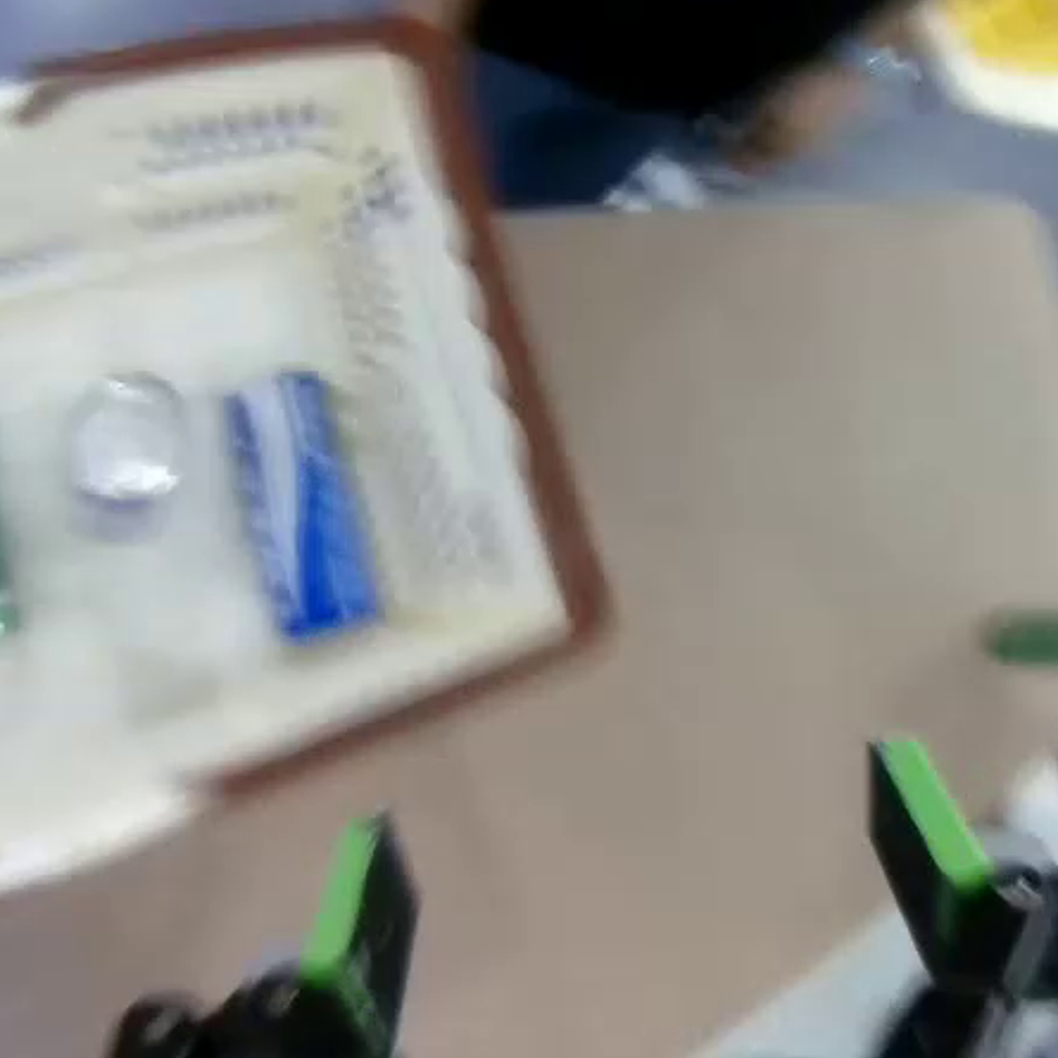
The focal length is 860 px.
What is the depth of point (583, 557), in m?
0.297
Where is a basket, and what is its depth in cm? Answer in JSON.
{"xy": [215, 210], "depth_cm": 37.8}
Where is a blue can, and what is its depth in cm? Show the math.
Location: (305, 524)
Endpoints: (266, 378), (334, 631)
Span in the image = √((334 − 266)² + (631 − 378)²) = 262 px
True span ≈ 12.7 cm
Distance from the camera = focal length × true span ÷ span in the image = 860 × 12.7 ÷ 262 = 41.7 cm
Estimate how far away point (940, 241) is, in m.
0.815
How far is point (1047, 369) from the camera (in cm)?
90.4
